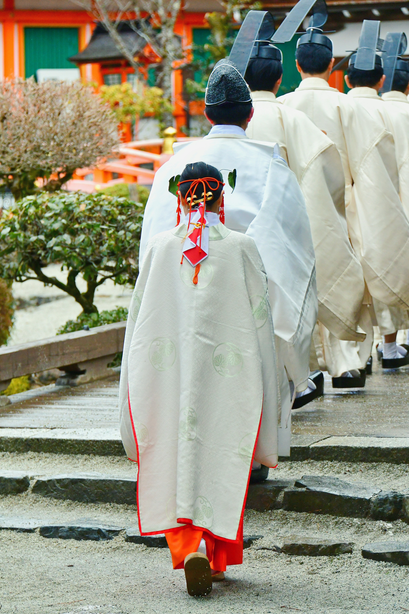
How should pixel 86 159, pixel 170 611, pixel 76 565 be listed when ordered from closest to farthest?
pixel 170 611
pixel 76 565
pixel 86 159

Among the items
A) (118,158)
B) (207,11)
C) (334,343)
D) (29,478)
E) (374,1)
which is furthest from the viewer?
(207,11)

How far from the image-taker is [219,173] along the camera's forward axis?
5727 millimetres

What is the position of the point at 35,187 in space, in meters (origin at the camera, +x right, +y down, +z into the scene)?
(-1.80, -1.28, 16.56)

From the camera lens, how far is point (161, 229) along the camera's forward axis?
6.45 meters

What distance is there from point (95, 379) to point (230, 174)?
5.99 metres

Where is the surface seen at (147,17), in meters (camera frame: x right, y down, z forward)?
(-1.20, -6.14, 33.03)

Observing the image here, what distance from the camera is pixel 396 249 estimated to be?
31.4 feet

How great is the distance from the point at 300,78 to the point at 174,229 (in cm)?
2442

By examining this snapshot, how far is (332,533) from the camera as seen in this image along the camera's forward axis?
641 cm

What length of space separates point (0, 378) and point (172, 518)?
478 cm

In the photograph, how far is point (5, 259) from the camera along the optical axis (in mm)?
13250

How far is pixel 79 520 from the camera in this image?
7023 mm

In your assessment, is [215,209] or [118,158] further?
[118,158]

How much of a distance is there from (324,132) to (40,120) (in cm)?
534

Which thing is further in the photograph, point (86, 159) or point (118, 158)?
point (118, 158)

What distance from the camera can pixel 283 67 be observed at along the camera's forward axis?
29172 mm

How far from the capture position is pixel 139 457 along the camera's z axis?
5.47 meters

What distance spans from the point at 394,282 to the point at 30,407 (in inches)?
96.2

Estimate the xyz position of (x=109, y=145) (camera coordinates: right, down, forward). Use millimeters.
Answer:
(-947, -1615, 15555)

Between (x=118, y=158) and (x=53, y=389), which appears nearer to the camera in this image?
(x=53, y=389)

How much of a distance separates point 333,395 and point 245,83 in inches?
141

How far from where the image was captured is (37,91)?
14.9 m
